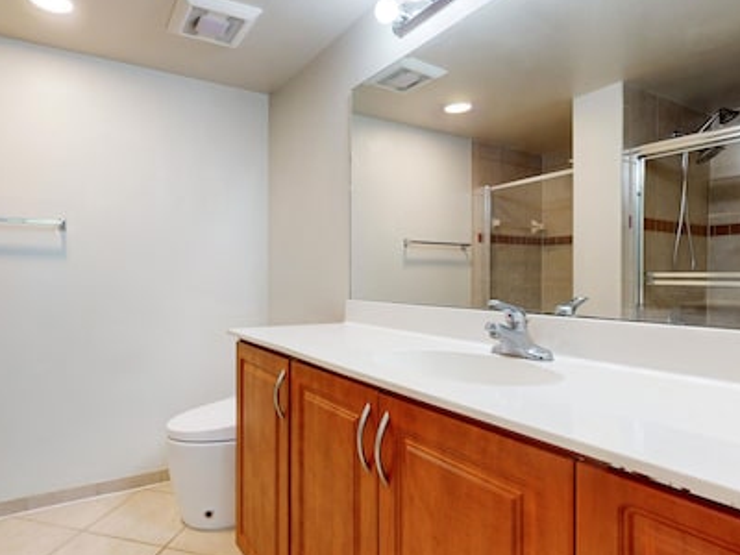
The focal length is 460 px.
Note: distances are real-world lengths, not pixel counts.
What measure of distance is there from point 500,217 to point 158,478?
196 centimetres

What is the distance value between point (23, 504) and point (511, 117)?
95.1 inches

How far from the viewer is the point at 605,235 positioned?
1.19 m

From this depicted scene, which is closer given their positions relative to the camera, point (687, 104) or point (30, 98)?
point (687, 104)

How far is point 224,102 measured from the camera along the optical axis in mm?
2317

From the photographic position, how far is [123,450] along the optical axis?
2.01 meters

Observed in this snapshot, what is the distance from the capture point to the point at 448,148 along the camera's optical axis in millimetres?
1590

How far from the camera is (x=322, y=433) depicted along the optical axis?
1057 millimetres

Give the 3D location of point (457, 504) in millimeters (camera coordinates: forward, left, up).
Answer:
(739, -128, -353)

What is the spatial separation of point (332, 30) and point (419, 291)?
1138 millimetres

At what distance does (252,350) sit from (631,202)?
1.08 meters

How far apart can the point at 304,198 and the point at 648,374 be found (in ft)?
5.10

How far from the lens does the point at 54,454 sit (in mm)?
1838

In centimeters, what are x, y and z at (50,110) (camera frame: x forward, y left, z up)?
(182, 142, 74)

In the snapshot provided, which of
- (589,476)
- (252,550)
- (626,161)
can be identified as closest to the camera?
(589,476)

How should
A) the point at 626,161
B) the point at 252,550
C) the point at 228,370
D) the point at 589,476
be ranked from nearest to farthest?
the point at 589,476 → the point at 626,161 → the point at 252,550 → the point at 228,370

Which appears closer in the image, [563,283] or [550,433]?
[550,433]

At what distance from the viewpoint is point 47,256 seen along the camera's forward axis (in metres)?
1.82

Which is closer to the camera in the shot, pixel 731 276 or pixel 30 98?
pixel 731 276

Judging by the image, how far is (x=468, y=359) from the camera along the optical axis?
4.07ft

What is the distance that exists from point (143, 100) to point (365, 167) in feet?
3.84

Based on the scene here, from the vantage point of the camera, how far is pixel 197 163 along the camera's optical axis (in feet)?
7.30

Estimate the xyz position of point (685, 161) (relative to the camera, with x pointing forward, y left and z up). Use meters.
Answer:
(1.06, -0.64, 0.24)
